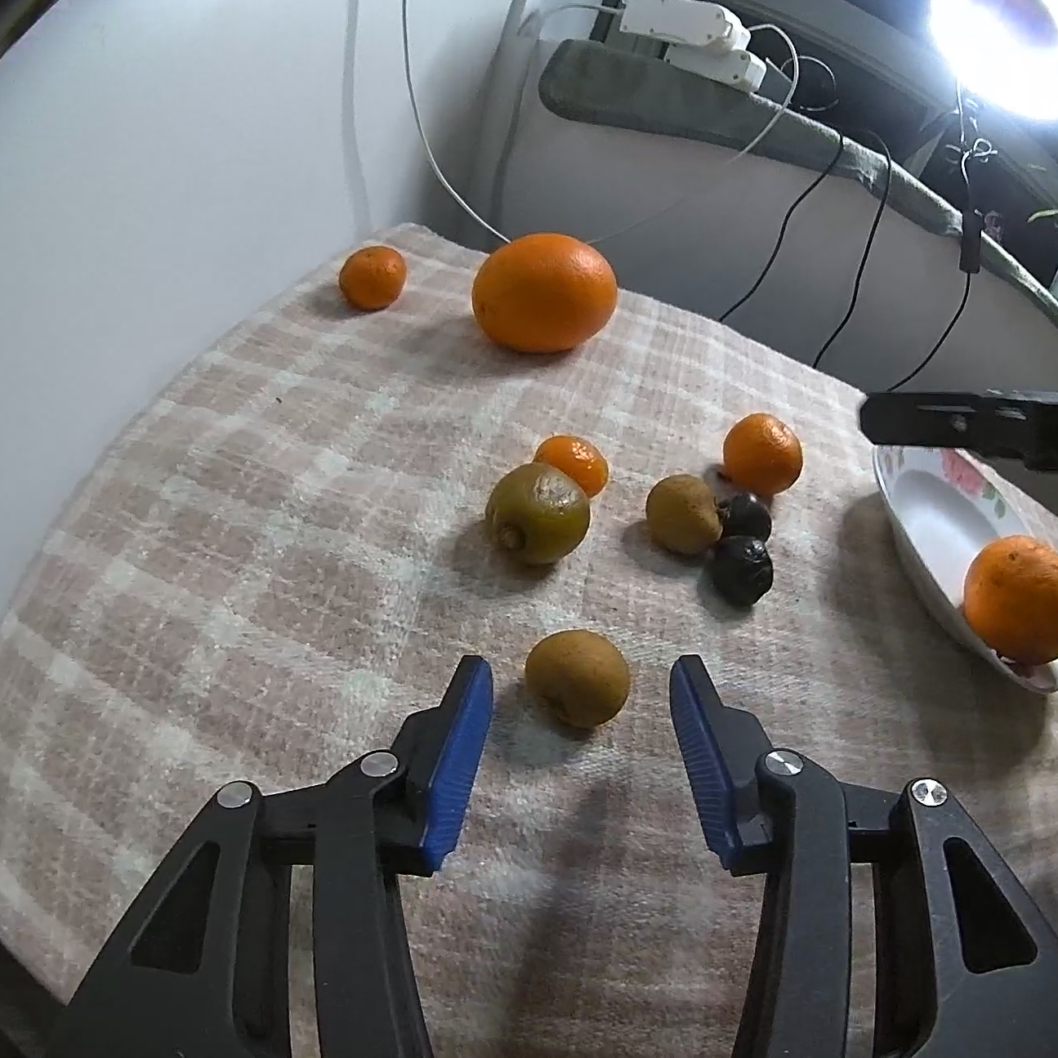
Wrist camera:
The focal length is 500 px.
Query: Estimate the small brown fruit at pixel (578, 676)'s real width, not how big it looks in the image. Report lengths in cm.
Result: 2.8 centimeters
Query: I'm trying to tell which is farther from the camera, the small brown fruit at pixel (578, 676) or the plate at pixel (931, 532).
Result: the plate
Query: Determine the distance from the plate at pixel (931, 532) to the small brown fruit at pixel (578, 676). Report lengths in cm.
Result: 24.2 centimeters
